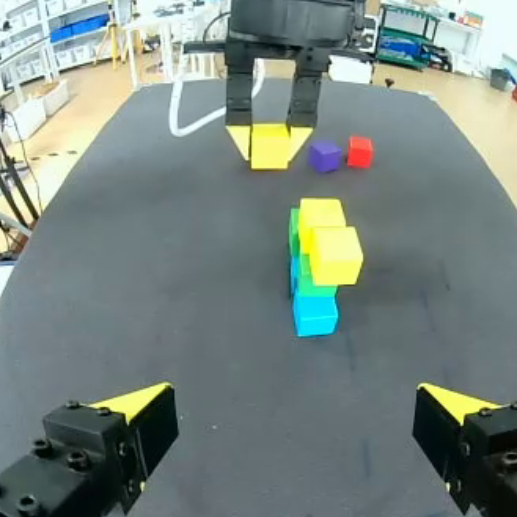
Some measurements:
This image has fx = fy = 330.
Q1. If the placed yellow cube at (271, 139) stays put and the small red cube at (362, 146) is nudged so they separate, which way is the small red cube at (362, 146) nudged, left or right, as the camera sees it?
A1. Right.

Q2. Copying the photo's arrangement of the small red cube at (362, 146) and the placed yellow cube at (271, 139) onto a shelf, which side would the small red cube at (362, 146) occupy, right or left?
A2. Right.

Q3. Were both items moved onto the same ray from the camera without changing their distances, which would be the occluded one, the purple cube at (326, 154) or the placed yellow cube at (271, 139)?
A3. The purple cube.

